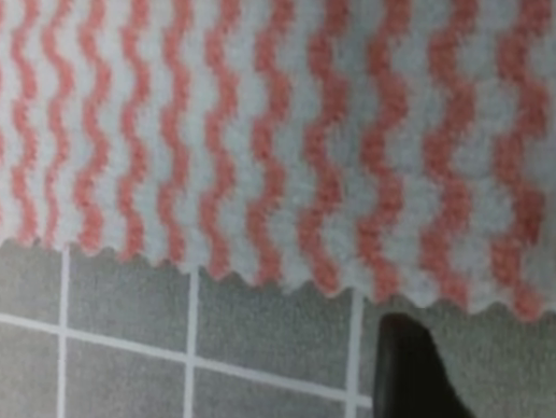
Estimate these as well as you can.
distance camera to point <400, 162> (meters): 0.154
measured distance point <27, 155> to point <164, 66> (meters): 0.059
point <426, 167> distance from lens (meters): 0.151
point <27, 155> camera range (meters): 0.206
Euclidean distance point <439, 305> to point <400, 162> (meters): 0.034
